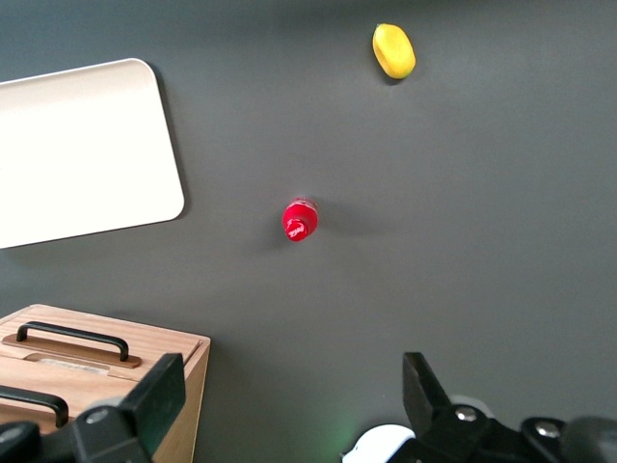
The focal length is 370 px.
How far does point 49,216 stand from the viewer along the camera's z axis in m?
0.647

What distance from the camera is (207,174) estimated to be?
0.637 meters

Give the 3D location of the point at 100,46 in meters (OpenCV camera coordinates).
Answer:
(-0.343, -0.300, 0.595)

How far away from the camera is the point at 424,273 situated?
67.3cm

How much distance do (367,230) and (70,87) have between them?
0.550 metres

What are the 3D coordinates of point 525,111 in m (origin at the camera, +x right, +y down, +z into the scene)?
(0.359, -0.203, 0.620)

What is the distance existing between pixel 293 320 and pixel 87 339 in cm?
33.4

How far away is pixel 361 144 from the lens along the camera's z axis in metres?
0.629

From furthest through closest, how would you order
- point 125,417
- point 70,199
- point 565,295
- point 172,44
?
point 565,295, point 70,199, point 172,44, point 125,417

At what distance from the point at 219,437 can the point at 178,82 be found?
66.9 centimetres

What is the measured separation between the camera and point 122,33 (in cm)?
59.2

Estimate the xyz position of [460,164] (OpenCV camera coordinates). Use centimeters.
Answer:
(25.3, -11.6, 63.6)

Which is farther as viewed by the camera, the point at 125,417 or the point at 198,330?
the point at 198,330

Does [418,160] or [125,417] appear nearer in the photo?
[125,417]

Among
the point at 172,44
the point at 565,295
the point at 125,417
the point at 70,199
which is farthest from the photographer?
the point at 565,295

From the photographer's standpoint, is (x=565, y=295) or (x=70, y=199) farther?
(x=565, y=295)

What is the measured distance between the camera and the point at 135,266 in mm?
667

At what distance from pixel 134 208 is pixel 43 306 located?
10.23 inches

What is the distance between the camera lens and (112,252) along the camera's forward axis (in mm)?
662

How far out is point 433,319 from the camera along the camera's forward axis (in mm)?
691

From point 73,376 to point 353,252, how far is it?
46.7 cm

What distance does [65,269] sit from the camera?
2.191 feet

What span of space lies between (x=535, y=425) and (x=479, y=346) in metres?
0.688
